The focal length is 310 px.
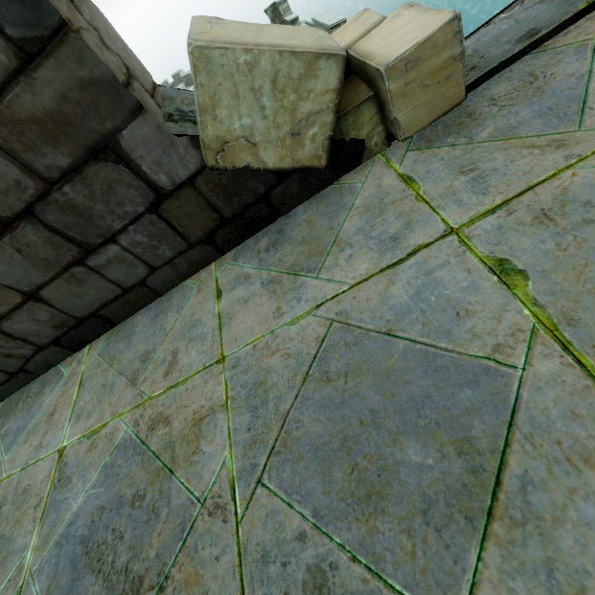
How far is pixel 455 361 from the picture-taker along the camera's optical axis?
1005mm

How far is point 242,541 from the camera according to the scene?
1.05 m

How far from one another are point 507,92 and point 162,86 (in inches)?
72.6

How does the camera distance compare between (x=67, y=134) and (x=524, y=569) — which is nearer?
(x=524, y=569)

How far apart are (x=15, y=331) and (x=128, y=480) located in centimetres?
142

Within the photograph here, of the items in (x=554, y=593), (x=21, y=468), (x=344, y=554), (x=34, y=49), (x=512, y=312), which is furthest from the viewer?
(x=21, y=468)

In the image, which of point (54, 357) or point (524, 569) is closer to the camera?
point (524, 569)

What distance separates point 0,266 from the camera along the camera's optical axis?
1.71 m

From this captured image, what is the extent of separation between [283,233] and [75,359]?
1.85 m

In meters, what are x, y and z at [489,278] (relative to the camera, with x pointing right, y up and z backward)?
(0.68, 0.07, -1.09)

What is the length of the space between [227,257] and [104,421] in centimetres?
119

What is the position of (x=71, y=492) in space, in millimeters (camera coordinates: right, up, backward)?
(-1175, -1011, -1595)

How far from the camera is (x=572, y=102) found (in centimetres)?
129

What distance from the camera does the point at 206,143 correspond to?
4.92ft

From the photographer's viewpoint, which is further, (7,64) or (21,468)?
(21,468)

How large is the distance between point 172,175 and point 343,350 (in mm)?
1225

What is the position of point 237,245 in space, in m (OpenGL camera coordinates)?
(-0.39, 0.34, -1.99)

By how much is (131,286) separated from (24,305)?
2.12 ft

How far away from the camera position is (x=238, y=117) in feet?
4.71

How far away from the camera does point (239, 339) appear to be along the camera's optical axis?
61.1 inches

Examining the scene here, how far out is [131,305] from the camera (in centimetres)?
214

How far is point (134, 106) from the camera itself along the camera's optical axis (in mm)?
1353

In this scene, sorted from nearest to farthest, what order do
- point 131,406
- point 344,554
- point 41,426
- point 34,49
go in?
point 344,554
point 34,49
point 131,406
point 41,426
